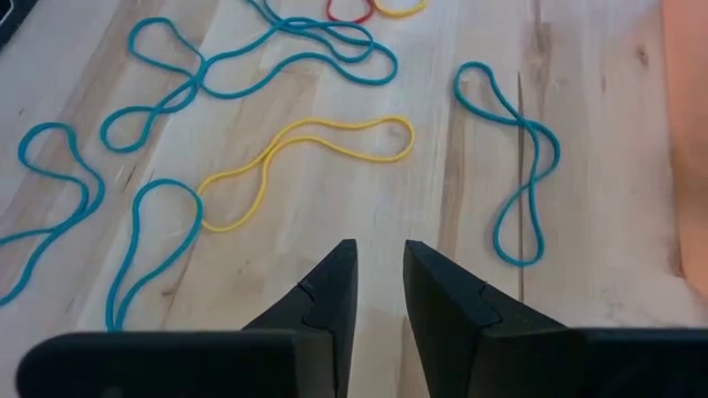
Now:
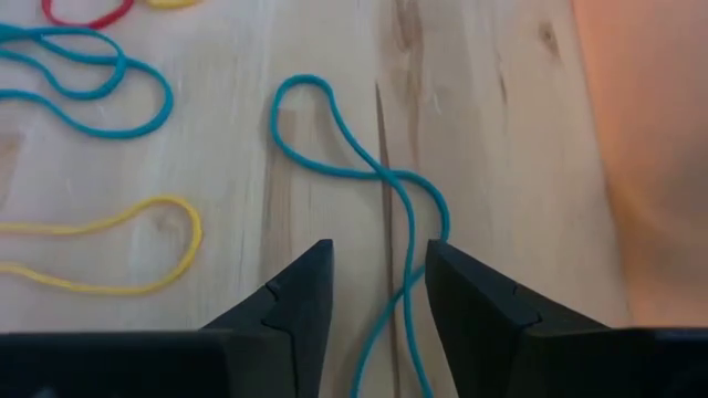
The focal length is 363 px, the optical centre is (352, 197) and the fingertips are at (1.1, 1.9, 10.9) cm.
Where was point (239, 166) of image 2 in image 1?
[435, 108]
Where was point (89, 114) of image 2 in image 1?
[351, 69]
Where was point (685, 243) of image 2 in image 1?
out of view
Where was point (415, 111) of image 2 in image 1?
[543, 90]
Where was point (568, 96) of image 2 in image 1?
[651, 94]
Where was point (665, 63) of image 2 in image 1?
out of view
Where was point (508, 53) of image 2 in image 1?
[610, 63]
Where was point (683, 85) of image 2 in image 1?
out of view
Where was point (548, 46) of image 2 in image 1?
[640, 61]
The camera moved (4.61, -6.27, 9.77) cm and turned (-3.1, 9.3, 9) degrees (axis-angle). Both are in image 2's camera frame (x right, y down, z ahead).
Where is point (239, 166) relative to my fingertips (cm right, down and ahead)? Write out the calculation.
In image 1: (435, 108)
Lens distortion: small
With the camera's turn undone = (435, 108) rotated by (3.1, -9.3, -9) degrees = (359, 82)
Parallax in x = 359 - 239 = 120 px
Pixels from centre = 359 - 352 = 7 px
Depth = (focal length * move right - pixels from centre * move ahead) / parallax = (363 * 4.61 - 7 * 9.77) / 120 = (1673.43 - 68.39) / 120 = 1605.04 / 120 = 13.4 cm
Right of the camera = (x - centre x) * depth / focal length = (239 - 352) * 13.4 / 363 = -4.2 cm
Down from the camera = (y - centre y) * depth / focal length = (166 - 197) * 13.4 / 363 = -1.1 cm
Offset = (right, down, depth) - fingertips = (-4.2, -1.1, 13.4) - (1.1, 1.9, 10.9) = (-5.3, -3.0, 2.5) cm
Between the fingers? no
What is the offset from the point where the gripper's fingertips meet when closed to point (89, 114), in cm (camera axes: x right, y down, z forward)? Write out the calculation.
In image 1: (351, 69)
Lens distortion: small
With the camera's turn undone = (351, 69) rotated by (3.1, -9.3, -9) degrees = (269, 50)
Parallax in x = 269 - 89 = 180 px
Pixels from centre = 269 - 352 = -83 px
Depth = (focal length * move right - pixels from centre * move ahead) / parallax = (363 * 4.61 - (-83) * 9.77) / 180 = (1673.43 - (-810.91)) / 180 = 2484.34 / 180 = 13.8 cm
Right of the camera ≈ -10.2 cm
Down from the camera ≈ -3.2 cm
Offset = (right, down, depth) - fingertips = (-10.2, -3.2, 13.8) - (1.1, 1.9, 10.9) = (-11.3, -5.1, 2.9) cm
Between the fingers? no
